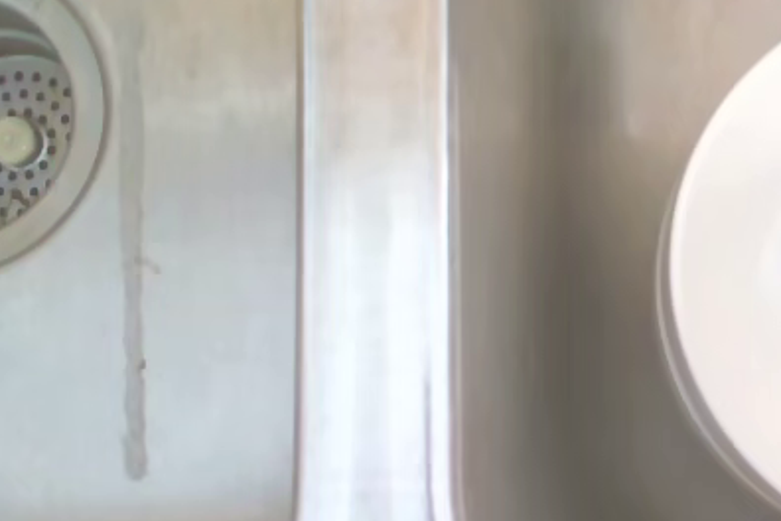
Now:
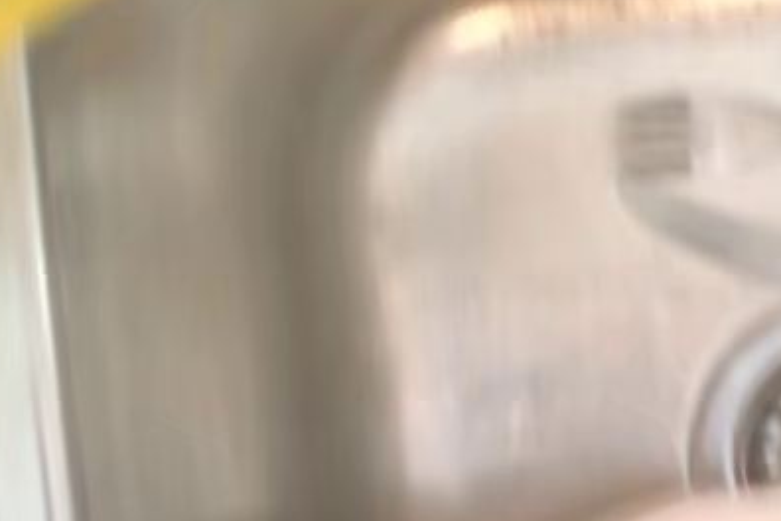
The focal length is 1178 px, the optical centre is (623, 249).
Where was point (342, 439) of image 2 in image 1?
[567, 0]
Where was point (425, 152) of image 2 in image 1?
out of view
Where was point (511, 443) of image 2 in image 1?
[715, 28]
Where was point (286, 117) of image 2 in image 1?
out of view
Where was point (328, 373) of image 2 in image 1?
out of view
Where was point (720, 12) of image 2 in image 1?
out of view
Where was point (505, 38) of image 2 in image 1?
out of view
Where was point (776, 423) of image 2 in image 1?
out of view
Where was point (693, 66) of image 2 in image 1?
out of view
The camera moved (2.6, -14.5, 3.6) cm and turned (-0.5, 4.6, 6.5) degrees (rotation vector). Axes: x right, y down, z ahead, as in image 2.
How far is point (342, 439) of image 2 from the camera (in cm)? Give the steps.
In image 1: (567, 0)
Lens distortion: small
With the camera's turn undone = (567, 0) rotated by (0.5, -4.6, -6.5) degrees = (443, 1)
Parallax in y = 1 - 439 = -438 px
Pixels from centre = 1 - 249 = -248 px
Depth = (focal length · move down - pixels from centre · move ahead) / parallax = (1178 · (-14.5) - (-248) · 3.6) / (-438) = (-17081 - (-892.8)) / (-438) = -16188.2 / (-438) = 37.0 cm
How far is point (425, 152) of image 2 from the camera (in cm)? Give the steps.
In image 1: out of view, so can't triangulate
Depth by eye ≈ 38.4 cm
